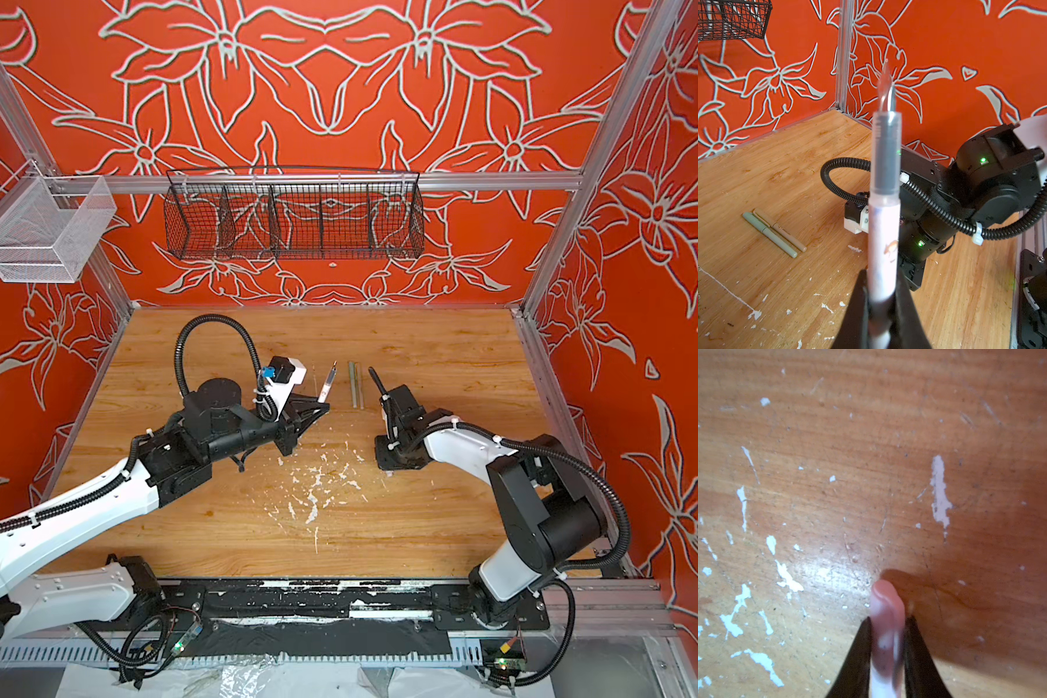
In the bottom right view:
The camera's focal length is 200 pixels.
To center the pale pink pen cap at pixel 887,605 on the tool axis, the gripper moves 1 mm to the right and 12 mm up.
